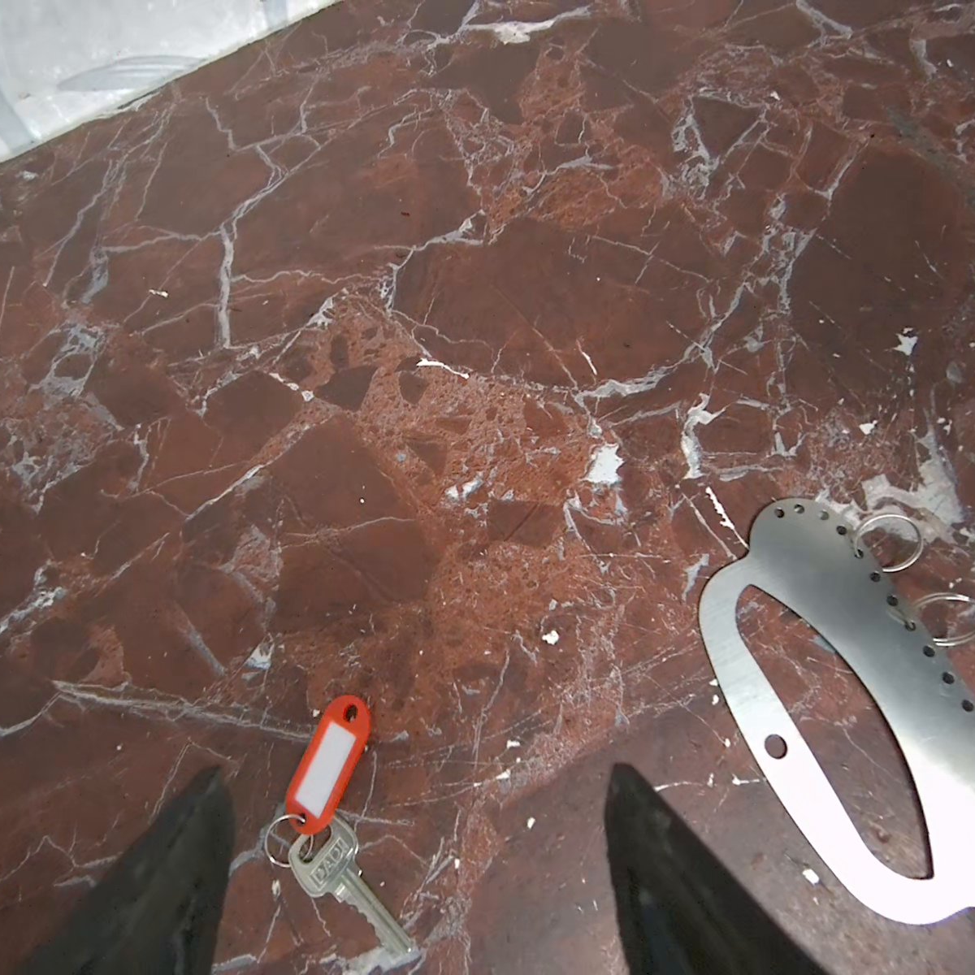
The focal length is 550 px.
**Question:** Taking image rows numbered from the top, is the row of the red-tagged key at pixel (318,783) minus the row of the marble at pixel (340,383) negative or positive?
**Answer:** Positive

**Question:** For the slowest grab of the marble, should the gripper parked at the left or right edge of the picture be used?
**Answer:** Right

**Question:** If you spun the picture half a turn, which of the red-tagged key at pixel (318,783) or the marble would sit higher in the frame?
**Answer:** The red-tagged key

